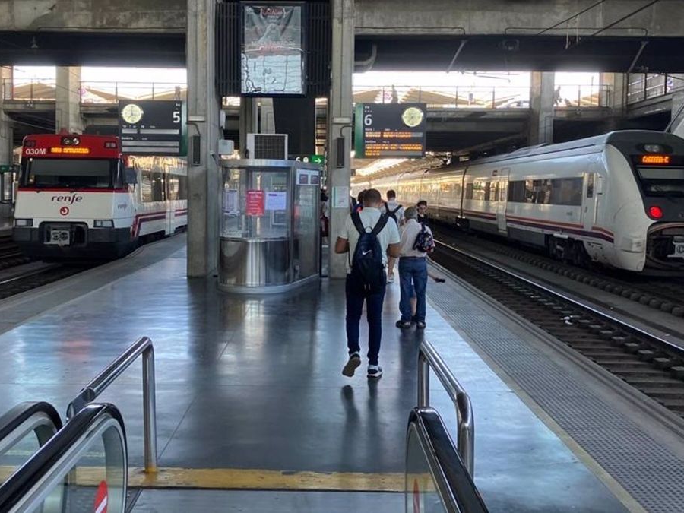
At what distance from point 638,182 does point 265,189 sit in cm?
757

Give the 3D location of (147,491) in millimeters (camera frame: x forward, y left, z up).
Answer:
(4575, 1142, -1382)

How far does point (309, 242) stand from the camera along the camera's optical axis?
1467 centimetres

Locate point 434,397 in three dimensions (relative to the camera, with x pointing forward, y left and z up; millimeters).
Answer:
(6765, -788, -1210)

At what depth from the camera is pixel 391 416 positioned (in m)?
6.17

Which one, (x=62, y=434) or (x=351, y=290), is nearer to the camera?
(x=62, y=434)

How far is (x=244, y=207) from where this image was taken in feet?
43.0

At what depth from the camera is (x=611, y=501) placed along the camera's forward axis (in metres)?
4.61

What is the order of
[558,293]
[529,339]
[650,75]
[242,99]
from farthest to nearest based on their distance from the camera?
[650,75] → [242,99] → [558,293] → [529,339]

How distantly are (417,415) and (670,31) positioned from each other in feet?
56.3

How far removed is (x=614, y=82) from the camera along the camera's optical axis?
3685 centimetres

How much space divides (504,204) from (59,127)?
2452 centimetres

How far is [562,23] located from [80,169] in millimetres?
11249

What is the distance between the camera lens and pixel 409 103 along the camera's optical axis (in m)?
17.4

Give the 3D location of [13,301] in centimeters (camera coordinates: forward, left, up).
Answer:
(1232, 524, -72)

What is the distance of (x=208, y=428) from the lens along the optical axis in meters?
5.77

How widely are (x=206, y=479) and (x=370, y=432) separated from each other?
1.44 m

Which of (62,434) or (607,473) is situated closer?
(62,434)

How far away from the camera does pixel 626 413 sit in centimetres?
693

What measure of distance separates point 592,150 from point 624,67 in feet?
18.9

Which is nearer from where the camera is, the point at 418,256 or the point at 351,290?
the point at 351,290

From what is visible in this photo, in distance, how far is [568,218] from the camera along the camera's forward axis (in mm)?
18455

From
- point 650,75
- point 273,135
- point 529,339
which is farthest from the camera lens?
point 650,75
